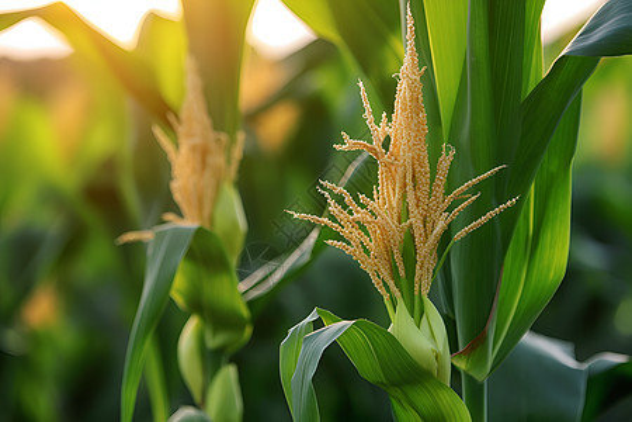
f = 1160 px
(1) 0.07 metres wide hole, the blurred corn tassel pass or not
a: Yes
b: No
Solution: b
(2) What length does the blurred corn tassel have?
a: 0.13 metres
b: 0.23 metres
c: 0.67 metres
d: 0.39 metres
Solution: b
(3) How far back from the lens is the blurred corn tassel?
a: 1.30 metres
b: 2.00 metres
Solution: a
